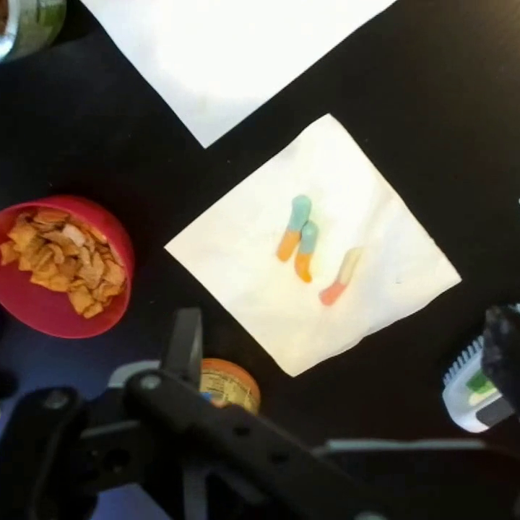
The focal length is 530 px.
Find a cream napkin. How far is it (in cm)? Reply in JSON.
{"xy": [251, 288], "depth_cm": 43.7}
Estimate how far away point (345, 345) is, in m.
0.450
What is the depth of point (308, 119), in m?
0.362
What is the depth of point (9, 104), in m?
0.393
